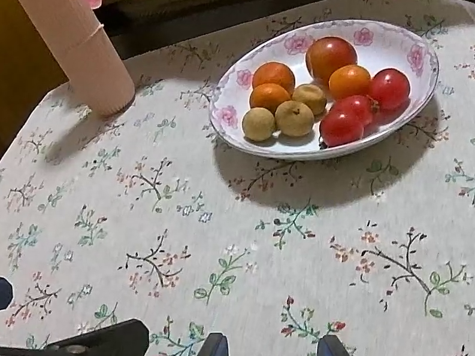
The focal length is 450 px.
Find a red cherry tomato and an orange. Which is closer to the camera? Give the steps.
Red cherry tomato: at (387, 87), depth ~ 29.7 cm
Orange: at (268, 95), depth ~ 32.8 cm
Comparison: 29.7 < 32.8
Closer: red cherry tomato
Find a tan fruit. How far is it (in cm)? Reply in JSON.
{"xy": [295, 119], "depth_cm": 31.2}
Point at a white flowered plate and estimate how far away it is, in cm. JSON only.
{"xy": [381, 43], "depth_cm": 35.0}
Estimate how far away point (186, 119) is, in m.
0.403
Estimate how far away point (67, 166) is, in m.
0.418
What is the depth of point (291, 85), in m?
0.350
